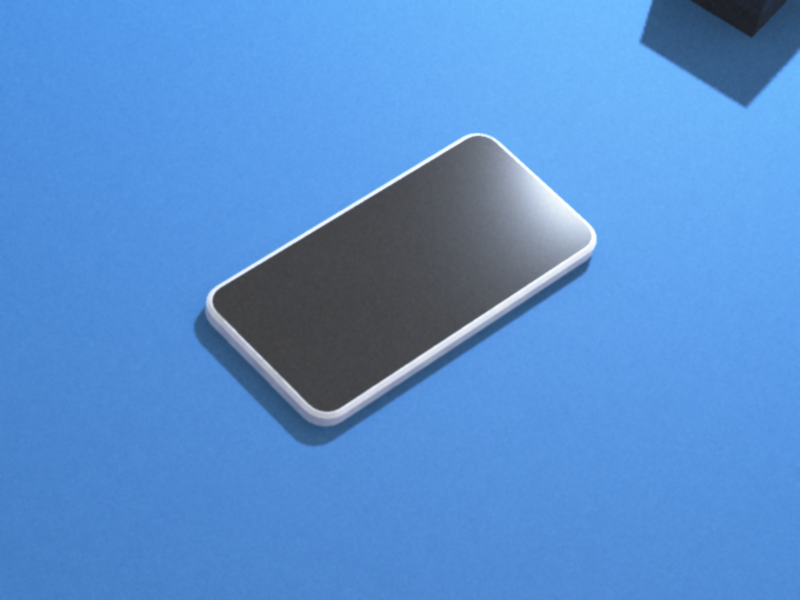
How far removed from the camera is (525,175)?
1072 millimetres

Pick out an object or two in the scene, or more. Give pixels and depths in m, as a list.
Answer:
- phone (399, 278): 1.029 m

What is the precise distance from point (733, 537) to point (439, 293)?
15.1cm

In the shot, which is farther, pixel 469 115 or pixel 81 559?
pixel 469 115

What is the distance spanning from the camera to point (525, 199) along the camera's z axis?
1064 millimetres

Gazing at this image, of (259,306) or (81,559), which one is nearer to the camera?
(81,559)

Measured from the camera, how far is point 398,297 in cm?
102.3

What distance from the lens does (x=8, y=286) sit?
3.305ft

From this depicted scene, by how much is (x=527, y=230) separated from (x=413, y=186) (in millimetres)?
50

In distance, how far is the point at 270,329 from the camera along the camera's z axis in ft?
3.292

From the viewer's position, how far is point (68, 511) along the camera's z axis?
94.9cm

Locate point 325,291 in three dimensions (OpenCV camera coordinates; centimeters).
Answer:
(-2.9, -0.3, 101.9)

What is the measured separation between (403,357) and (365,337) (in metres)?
0.017

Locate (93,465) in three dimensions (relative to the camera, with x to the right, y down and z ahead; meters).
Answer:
(-0.114, 0.062, 0.963)

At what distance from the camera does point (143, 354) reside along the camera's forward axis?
3.272 ft

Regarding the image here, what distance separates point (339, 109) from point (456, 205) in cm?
7.2

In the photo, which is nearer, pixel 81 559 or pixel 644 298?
pixel 81 559

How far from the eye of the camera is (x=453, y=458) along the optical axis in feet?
3.246
